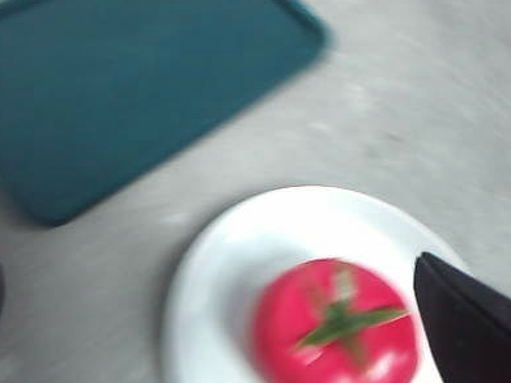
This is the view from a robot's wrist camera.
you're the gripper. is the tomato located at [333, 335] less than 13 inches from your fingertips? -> Yes.
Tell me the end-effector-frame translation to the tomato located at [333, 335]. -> 2.2 inches to the right, then 4.5 inches down, then 4.7 inches forward.
